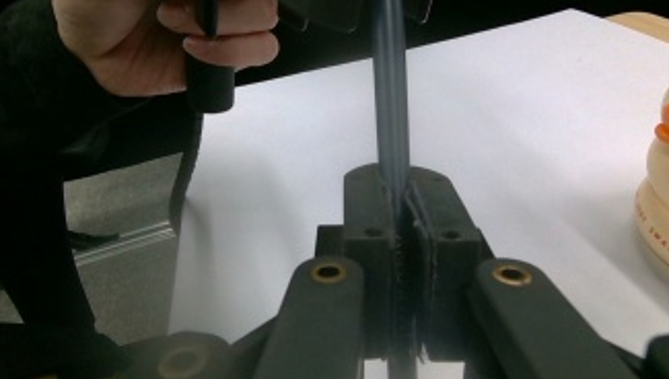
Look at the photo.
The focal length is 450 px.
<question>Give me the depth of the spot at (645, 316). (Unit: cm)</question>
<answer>22.0 centimetres</answer>
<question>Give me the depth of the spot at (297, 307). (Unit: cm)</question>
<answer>6.5 centimetres</answer>
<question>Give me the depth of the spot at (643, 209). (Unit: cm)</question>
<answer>24.5 centimetres</answer>
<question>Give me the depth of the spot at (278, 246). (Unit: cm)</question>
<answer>31.0 centimetres</answer>
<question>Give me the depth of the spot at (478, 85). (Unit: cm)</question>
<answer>44.1 centimetres</answer>
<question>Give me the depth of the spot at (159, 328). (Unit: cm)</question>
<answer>113.8 centimetres</answer>
